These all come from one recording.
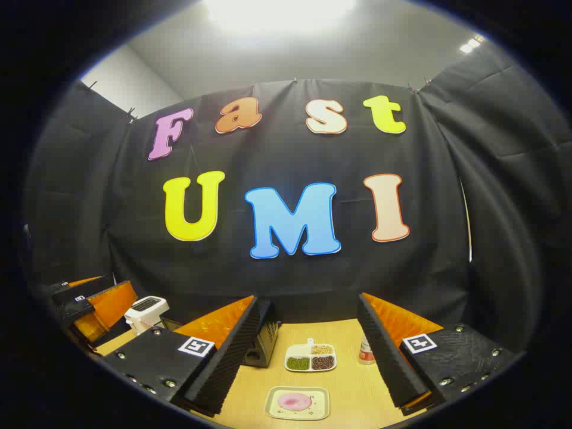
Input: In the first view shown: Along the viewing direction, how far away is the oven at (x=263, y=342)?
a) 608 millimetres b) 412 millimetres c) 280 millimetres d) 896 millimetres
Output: b
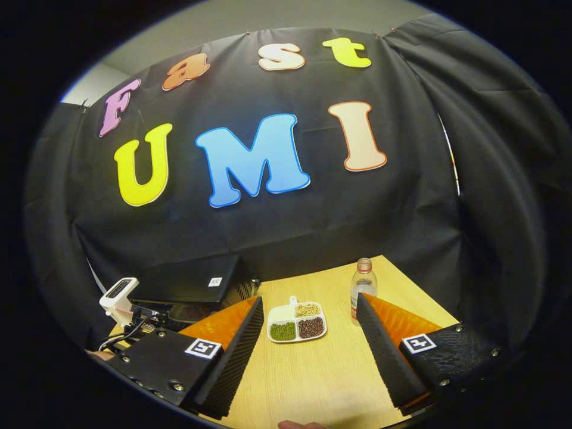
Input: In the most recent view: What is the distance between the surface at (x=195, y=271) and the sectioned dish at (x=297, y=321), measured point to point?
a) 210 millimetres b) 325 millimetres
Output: b
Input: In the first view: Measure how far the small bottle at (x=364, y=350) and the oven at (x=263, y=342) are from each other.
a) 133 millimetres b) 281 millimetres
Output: b
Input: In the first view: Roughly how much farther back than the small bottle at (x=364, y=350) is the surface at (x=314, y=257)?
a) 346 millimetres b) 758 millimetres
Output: a
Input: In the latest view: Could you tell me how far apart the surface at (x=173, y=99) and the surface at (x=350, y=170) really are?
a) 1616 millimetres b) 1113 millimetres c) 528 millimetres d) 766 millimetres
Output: d
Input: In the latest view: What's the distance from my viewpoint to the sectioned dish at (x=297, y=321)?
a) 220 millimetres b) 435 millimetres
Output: b
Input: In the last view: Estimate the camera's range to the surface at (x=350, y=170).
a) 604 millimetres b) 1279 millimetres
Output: a
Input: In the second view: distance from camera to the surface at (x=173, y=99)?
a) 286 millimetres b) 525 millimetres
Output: b
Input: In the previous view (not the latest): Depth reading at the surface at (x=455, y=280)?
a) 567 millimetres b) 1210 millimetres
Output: a
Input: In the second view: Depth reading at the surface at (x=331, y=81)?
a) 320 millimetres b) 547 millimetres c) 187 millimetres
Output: b
